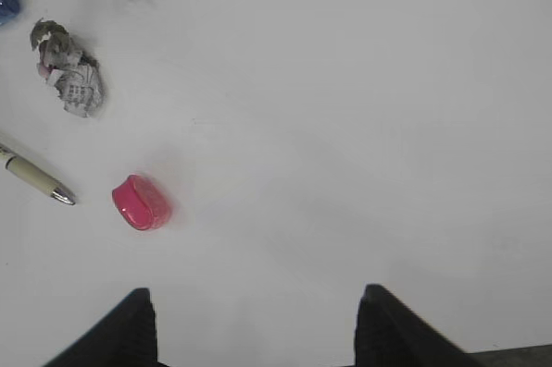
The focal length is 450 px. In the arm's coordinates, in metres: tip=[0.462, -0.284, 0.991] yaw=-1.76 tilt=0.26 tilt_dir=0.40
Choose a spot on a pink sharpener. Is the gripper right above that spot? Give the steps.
Pink sharpener: at (141, 203)
Where the gripper would land: (289, 181)
Offset right in the image: about -0.095 m
Offset up in the image: about -0.012 m
Image right, in the arm's axes = (cos(yaw), sin(yaw)) = (cos(-1.76), sin(-1.76)) = (-0.188, -0.982)
Image up, in the arm's axes = (-sin(yaw), cos(yaw)) = (0.982, -0.188)
Move = offset right * image right + offset up * image up = -0.095 * (-0.188, -0.982) + (-0.012) * (0.982, -0.188) = (0.006, 0.096) m
Target = tip + move = (0.462, -0.284) + (0.006, 0.096) = (0.468, -0.188) m
Length of the move = sqrt(0.006^2 + 0.096^2) = 0.096 m
Lined up (within 0.02 m)? 0.096 >= 0.02, so no
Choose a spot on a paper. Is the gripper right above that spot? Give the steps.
Paper: at (69, 69)
Where the gripper would land: (289, 181)
Offset right in the image: about -0.152 m
Offset up in the image: about 0.075 m
Image right, in the arm's axes = (cos(yaw), sin(yaw)) = (cos(-1.76), sin(-1.76)) = (-0.188, -0.982)
Image up, in the arm's axes = (-sin(yaw), cos(yaw)) = (0.982, -0.188)
Move = offset right * image right + offset up * image up = -0.152 * (-0.188, -0.982) + 0.075 * (0.982, -0.188) = (0.102, 0.135) m
Target = tip + move = (0.462, -0.284) + (0.102, 0.135) = (0.564, -0.149) m
Length of the move = sqrt(0.102^2 + 0.135^2) = 0.169 m
Lined up (within 0.02 m)? 0.169 >= 0.02, so no
